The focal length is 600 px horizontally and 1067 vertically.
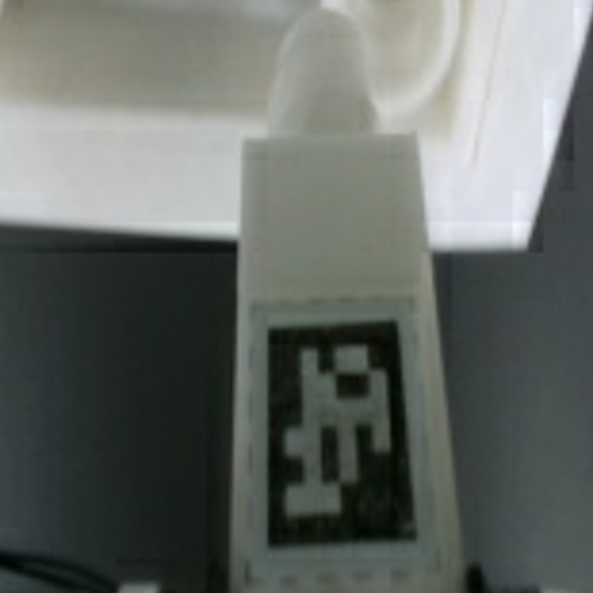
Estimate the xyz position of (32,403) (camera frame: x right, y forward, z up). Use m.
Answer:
(-0.121, 0.280, -0.028)

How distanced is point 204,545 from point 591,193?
0.222 m

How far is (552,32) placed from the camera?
14.8 cm

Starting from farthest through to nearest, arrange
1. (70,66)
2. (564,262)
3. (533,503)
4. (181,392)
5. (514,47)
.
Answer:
1. (533,503)
2. (181,392)
3. (564,262)
4. (70,66)
5. (514,47)

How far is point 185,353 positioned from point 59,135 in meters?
0.100

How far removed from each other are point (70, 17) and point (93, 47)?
0.037 feet

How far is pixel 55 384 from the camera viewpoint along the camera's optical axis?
0.894 feet

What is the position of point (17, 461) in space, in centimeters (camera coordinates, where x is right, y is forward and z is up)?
(-13.9, 30.4, -4.6)

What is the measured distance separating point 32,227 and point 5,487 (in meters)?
0.124

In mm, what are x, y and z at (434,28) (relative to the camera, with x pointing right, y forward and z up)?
(35, 152, 38)

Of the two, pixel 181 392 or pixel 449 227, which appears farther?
pixel 181 392

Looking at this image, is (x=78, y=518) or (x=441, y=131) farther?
(x=78, y=518)

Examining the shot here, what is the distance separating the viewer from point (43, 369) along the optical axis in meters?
0.267

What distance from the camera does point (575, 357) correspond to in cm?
24.9

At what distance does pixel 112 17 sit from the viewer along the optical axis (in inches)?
7.03

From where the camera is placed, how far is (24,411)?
0.282 m

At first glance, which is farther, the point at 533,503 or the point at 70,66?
the point at 533,503

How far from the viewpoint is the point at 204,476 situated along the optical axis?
11.93 inches

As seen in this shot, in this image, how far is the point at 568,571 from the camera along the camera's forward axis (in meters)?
0.333

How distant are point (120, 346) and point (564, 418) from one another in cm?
19.5

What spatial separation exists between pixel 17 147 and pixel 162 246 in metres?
0.066

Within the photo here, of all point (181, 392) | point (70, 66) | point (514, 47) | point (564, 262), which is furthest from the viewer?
point (181, 392)

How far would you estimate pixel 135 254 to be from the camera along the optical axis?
9.11 inches
